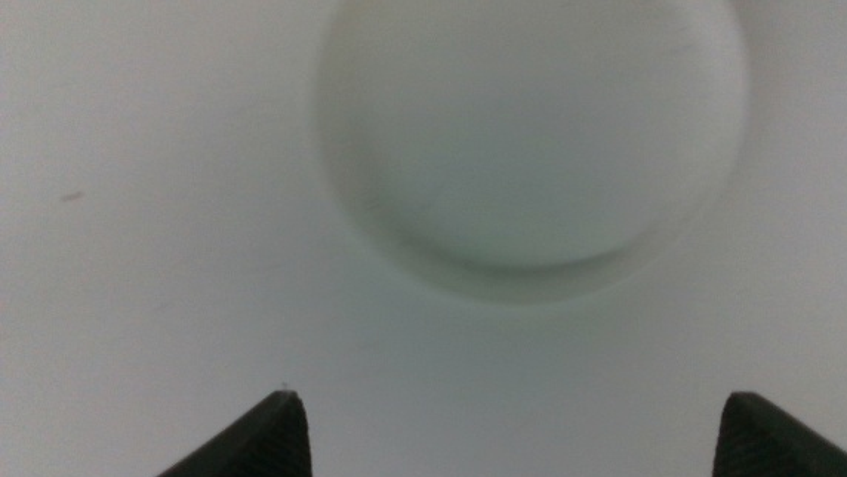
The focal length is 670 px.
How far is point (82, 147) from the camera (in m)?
0.305
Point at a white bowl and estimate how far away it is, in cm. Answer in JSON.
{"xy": [530, 139], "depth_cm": 29.4}
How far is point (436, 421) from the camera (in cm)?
28.4
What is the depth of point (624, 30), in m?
0.298
